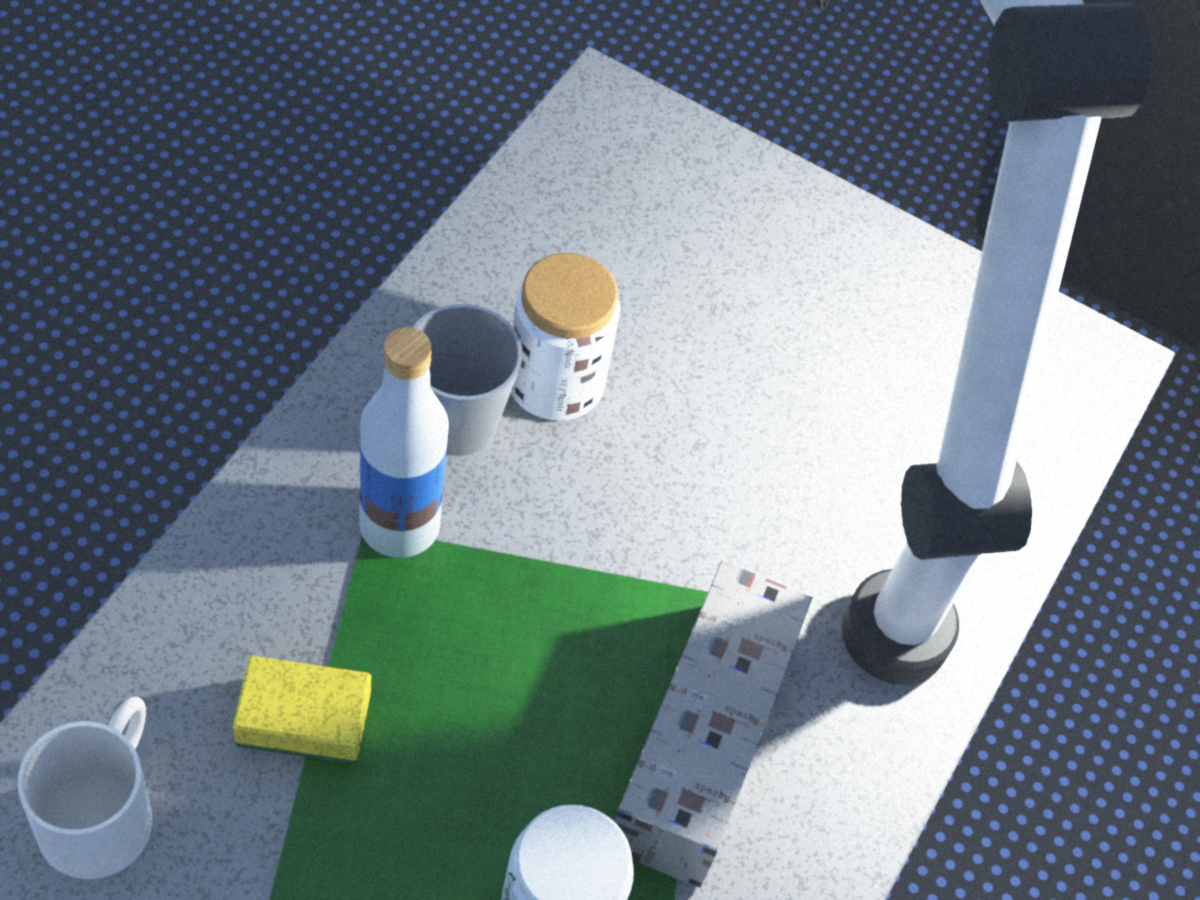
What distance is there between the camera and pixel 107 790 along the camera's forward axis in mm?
1281

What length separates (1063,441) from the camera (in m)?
1.529

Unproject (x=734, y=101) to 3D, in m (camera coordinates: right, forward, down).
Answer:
(0.191, 2.687, -0.496)

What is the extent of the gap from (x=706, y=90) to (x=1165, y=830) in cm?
119.4

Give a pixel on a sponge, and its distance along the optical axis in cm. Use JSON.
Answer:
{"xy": [302, 710], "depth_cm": 129.3}

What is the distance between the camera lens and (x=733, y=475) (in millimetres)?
1476

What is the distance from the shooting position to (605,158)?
1.633 m

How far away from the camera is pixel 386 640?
136.5 cm

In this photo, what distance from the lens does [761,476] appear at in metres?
1.478

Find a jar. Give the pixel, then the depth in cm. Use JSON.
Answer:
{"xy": [564, 335], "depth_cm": 138.6}

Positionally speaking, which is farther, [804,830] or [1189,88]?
[1189,88]

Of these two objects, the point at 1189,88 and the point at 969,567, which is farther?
the point at 1189,88

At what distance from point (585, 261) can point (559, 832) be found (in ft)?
1.438

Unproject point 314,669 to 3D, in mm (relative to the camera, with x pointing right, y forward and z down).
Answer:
(-198, 1310, 152)

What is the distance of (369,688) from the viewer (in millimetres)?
1318

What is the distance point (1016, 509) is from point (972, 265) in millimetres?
437

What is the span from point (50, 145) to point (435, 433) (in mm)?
1424

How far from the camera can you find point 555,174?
1617mm

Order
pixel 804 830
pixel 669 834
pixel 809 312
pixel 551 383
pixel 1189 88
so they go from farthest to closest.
pixel 1189 88, pixel 809 312, pixel 551 383, pixel 804 830, pixel 669 834
